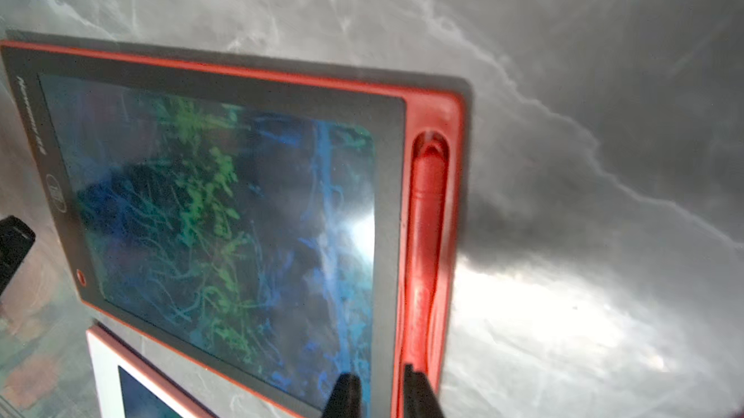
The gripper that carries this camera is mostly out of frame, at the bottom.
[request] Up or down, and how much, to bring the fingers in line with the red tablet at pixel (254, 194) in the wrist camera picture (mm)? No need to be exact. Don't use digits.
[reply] up by twenty-five millimetres
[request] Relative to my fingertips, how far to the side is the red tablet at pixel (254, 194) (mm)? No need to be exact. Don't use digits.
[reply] left by thirty-eight millimetres
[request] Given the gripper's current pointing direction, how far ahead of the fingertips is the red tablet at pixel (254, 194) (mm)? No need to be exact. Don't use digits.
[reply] fifty-six millimetres
